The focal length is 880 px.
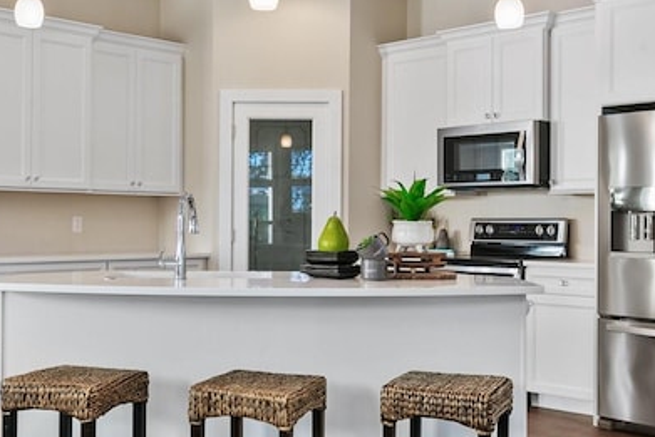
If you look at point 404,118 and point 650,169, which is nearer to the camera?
point 650,169

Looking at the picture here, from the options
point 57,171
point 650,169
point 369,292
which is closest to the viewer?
point 369,292

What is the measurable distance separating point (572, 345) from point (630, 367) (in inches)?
19.4

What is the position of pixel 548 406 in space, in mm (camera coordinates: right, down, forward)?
(1334, 1136, 5391)

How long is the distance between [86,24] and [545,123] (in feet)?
10.1

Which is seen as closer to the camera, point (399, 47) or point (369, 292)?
point (369, 292)

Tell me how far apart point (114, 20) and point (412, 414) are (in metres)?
4.51

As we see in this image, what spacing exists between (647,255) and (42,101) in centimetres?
380

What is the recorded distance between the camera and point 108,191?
20.0 ft

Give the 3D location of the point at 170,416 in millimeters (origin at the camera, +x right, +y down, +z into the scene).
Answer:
(-609, 765, 3356)

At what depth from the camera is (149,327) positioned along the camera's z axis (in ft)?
11.1

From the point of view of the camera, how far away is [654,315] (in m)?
4.69

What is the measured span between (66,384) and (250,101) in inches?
144

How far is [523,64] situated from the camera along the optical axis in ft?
18.6

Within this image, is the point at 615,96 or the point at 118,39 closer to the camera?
the point at 615,96

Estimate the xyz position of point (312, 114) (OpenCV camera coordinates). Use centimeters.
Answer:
(-11, -74, 625)

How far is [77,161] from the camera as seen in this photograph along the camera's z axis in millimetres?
5898

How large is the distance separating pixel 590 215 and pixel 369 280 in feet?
8.63

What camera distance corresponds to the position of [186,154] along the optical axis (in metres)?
6.53

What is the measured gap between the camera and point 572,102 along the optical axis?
548 centimetres

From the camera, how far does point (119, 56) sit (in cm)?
614

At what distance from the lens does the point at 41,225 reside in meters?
6.03

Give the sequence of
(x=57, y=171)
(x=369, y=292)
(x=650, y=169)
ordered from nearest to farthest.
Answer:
1. (x=369, y=292)
2. (x=650, y=169)
3. (x=57, y=171)
